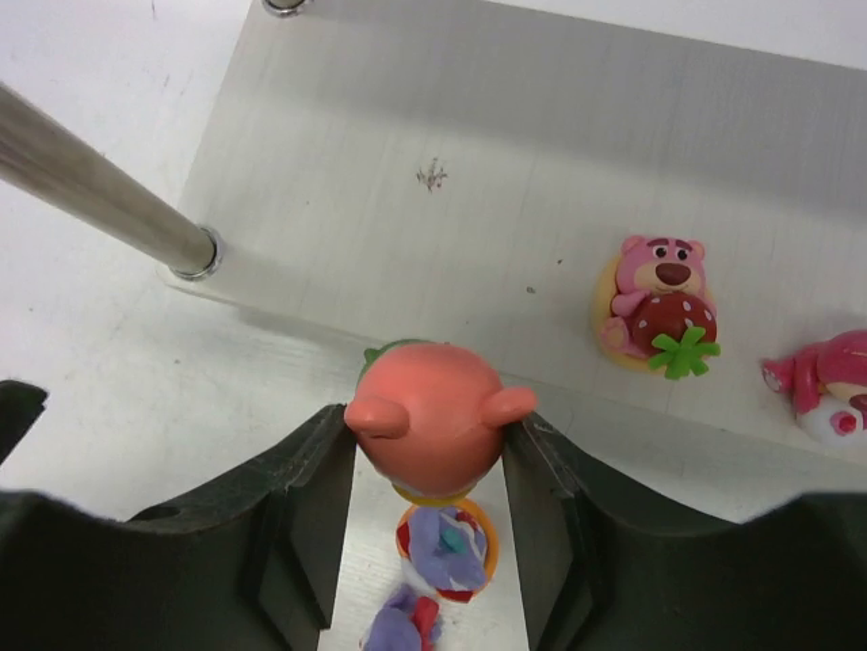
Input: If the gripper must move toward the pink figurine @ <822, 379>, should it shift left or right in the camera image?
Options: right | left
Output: right
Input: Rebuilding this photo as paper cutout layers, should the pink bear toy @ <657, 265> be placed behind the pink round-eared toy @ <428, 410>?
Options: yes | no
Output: yes
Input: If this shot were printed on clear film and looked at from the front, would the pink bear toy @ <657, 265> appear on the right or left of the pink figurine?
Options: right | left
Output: left
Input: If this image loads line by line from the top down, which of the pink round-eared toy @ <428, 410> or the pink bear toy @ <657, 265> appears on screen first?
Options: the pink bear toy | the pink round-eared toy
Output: the pink bear toy
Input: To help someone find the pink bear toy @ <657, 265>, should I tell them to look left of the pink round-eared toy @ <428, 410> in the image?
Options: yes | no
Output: no
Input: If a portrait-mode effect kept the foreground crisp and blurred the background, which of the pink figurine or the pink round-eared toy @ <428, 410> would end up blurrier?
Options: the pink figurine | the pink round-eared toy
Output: the pink figurine
